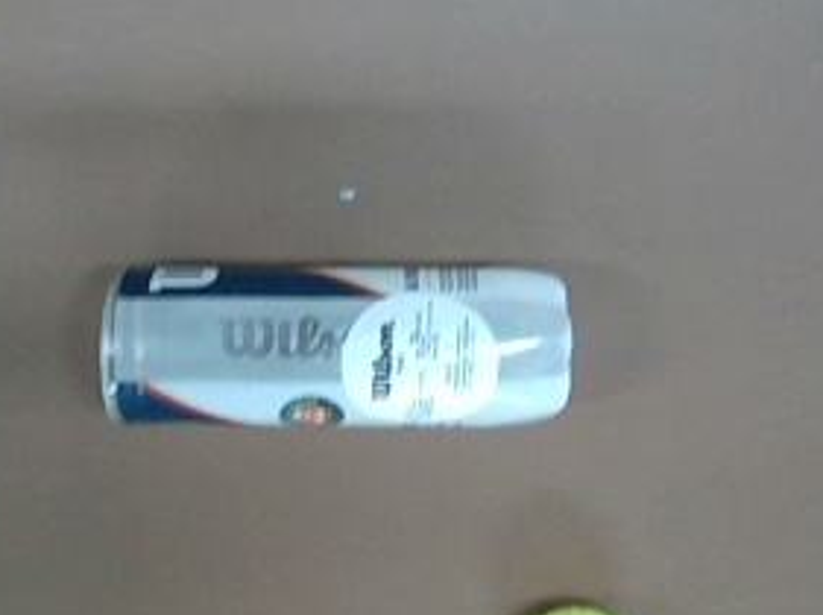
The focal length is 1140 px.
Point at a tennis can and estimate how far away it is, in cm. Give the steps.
Pixel: (335, 347)
Opposite edges: (101, 345), (572, 345)
Apparent size = 572 - 101 = 471 px
Real size ≈ 21.0 cm
Depth = focal length · real size / apparent size = 1140 · 21.0 / 471 = 50.8 cm
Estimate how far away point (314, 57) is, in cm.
54.3
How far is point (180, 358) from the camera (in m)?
0.501
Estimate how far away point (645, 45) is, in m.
0.544
